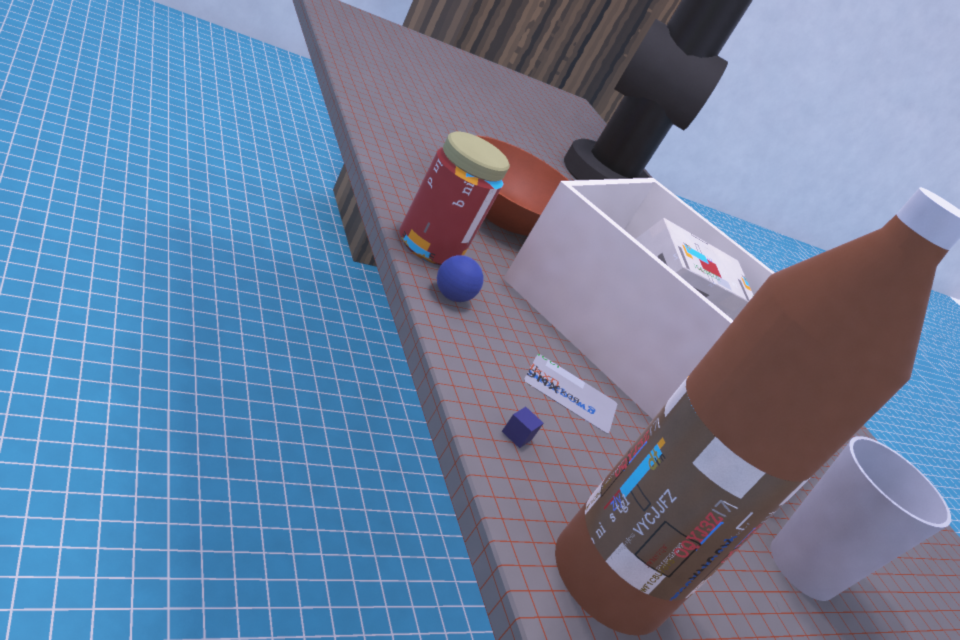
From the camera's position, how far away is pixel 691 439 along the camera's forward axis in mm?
439

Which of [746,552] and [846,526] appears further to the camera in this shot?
[746,552]

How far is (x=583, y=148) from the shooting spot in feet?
3.842

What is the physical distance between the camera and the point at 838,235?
14.326 feet

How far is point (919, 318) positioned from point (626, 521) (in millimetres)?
197

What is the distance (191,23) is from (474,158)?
2.457m

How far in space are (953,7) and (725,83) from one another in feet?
3.668

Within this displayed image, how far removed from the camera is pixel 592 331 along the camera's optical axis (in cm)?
75.0

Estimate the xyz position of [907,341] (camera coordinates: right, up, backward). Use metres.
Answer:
(0.212, -0.011, -0.389)

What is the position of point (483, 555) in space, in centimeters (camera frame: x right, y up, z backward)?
(0.2, -15.5, -51.5)

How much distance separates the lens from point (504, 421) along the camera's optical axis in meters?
0.618

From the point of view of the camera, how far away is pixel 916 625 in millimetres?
662

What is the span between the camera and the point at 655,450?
462mm

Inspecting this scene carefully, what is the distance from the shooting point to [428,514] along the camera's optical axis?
1.467 metres

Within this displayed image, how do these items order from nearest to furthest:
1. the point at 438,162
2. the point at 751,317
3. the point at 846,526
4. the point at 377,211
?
1. the point at 751,317
2. the point at 846,526
3. the point at 438,162
4. the point at 377,211

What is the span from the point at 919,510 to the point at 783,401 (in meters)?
0.301

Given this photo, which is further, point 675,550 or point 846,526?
point 846,526
